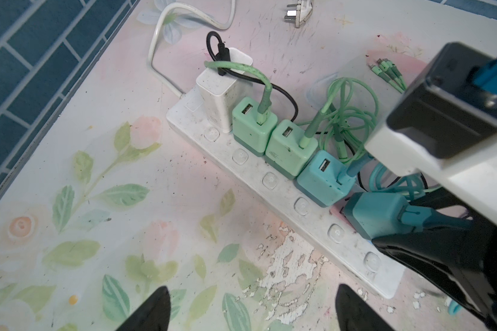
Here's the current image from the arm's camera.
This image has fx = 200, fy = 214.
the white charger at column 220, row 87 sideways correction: left by 0.03m
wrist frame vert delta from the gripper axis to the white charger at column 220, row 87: up by 0.07m
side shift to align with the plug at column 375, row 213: right by 0.10m
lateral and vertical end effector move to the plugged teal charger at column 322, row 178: right by 0.06m, then up by 0.01m
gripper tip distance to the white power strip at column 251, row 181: 0.13m
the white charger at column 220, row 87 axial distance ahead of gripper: 0.14m
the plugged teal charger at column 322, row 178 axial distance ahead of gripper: 0.10m
